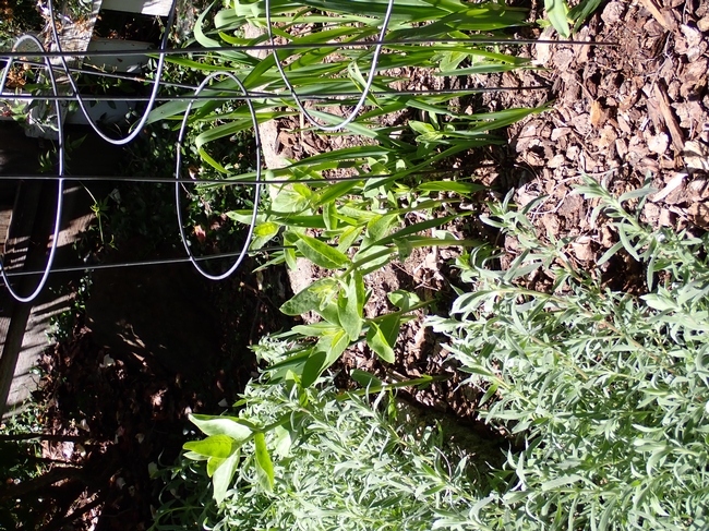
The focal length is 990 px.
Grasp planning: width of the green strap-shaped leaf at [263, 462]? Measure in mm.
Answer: 17 mm.
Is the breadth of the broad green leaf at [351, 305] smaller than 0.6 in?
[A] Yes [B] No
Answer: B
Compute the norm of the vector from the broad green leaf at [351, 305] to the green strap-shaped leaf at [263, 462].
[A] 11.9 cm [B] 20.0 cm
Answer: B
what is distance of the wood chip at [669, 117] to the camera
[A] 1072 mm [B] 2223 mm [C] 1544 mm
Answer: A
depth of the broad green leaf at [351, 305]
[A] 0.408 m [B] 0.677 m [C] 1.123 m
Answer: C
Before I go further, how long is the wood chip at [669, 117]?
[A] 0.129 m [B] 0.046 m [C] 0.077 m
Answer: C
